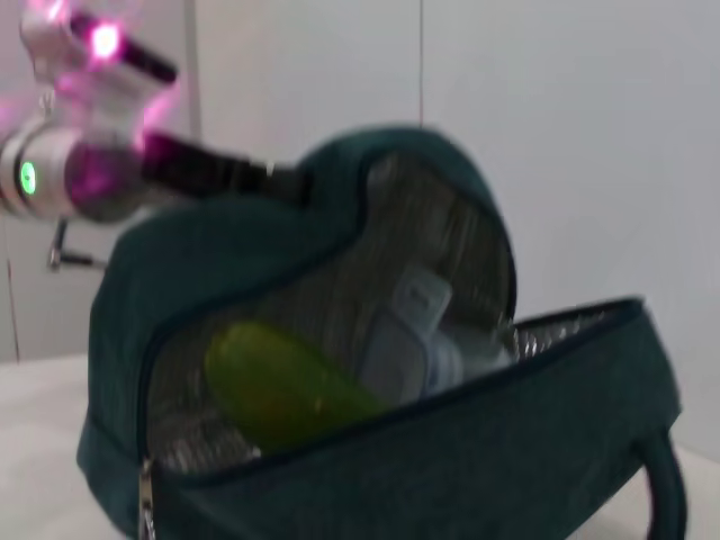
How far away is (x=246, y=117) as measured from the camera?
1.11m

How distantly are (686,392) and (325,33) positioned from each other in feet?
1.93

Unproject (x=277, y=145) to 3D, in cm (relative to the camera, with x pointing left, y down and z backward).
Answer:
(13.2, -18.7, -100.5)

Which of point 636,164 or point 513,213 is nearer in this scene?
point 636,164

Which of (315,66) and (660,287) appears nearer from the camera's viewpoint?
(660,287)

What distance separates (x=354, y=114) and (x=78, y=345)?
839 mm

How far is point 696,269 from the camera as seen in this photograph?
465mm

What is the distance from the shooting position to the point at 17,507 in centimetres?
46.5

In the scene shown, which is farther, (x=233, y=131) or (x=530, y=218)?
(x=233, y=131)

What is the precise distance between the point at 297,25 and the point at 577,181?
51.1 centimetres

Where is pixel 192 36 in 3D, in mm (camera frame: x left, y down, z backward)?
(330, -448, -1303)

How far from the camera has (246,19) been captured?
42.11 inches

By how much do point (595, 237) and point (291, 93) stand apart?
541mm

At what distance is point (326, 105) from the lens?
2.826 ft

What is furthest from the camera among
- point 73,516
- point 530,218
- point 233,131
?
point 233,131

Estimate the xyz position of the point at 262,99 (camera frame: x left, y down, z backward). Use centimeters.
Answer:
(15.9, -26.4, -104.0)

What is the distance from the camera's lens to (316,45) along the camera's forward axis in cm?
86.3

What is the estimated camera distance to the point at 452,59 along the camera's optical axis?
25.55 inches

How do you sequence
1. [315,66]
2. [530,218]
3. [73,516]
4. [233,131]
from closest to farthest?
[73,516]
[530,218]
[315,66]
[233,131]

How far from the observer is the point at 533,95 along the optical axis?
22.40 inches

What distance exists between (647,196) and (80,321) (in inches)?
45.01

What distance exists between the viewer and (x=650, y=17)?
0.47 metres

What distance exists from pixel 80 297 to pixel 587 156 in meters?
1.08
